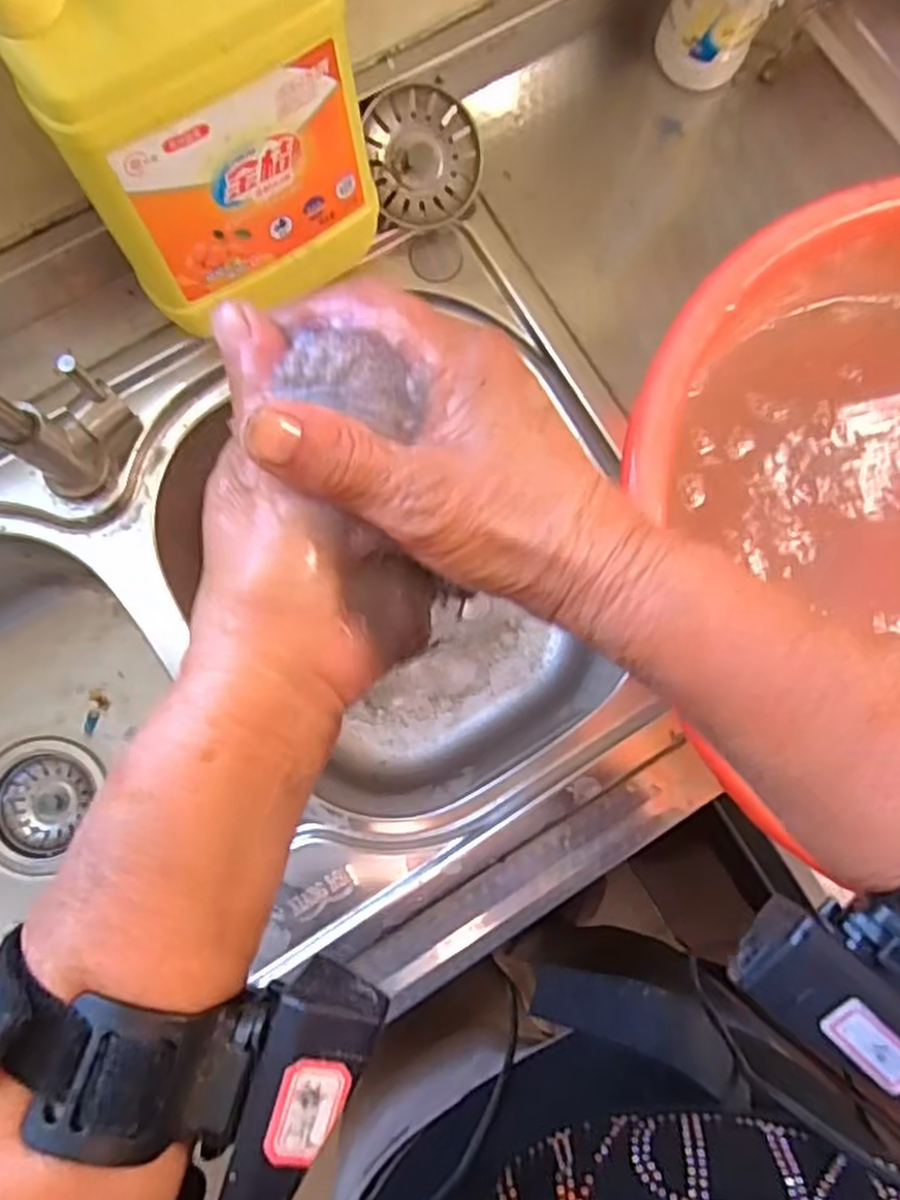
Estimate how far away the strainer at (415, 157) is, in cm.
49.9
